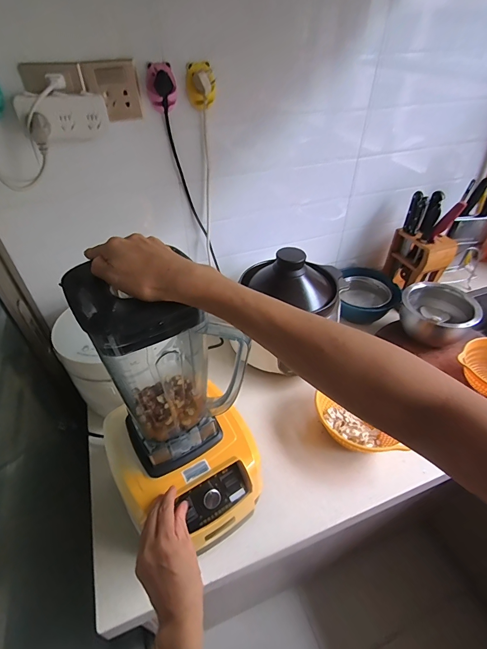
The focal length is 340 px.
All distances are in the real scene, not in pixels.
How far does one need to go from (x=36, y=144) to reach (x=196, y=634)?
0.692 metres

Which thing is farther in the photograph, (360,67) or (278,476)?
(360,67)

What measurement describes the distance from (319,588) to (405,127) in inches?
71.14

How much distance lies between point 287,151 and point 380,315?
520 millimetres

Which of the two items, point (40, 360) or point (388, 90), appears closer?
point (40, 360)

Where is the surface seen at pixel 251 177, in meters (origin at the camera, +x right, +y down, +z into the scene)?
(0.025, -0.437, 0.997)

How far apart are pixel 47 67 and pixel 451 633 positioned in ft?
5.669

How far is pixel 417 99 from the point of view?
128.5 centimetres

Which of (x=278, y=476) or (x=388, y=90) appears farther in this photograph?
(x=388, y=90)

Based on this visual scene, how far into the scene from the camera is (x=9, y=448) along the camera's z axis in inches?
25.57

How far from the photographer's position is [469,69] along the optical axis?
102.7 cm

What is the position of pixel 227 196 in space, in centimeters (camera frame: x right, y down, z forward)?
(-5.1, -39.6, 103.4)

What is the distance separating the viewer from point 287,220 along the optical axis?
1.036 m

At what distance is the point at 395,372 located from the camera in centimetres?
24.9

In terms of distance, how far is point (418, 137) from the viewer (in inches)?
53.69

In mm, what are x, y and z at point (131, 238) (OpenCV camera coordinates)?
(-109, -84, 328)

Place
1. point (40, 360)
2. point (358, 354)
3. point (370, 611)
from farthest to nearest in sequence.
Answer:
point (370, 611) → point (40, 360) → point (358, 354)

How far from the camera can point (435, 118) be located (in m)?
1.256

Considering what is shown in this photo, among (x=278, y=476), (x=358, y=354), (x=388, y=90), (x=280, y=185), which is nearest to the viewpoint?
(x=358, y=354)

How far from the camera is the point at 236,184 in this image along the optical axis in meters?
1.017

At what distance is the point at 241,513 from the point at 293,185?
0.838 m

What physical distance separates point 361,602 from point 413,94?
1841 mm

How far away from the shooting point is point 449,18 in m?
1.008
